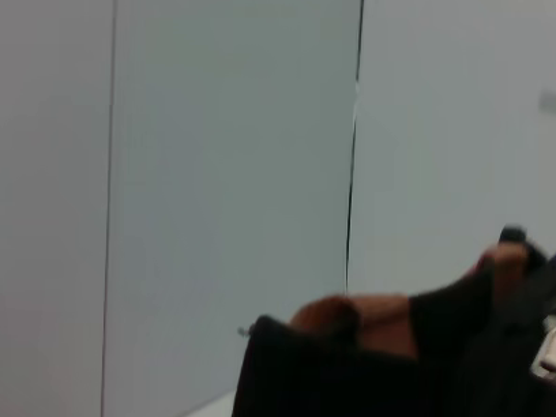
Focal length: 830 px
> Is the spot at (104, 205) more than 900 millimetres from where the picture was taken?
no
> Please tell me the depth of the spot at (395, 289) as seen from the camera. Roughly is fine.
895 millimetres
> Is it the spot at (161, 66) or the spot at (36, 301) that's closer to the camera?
the spot at (36, 301)
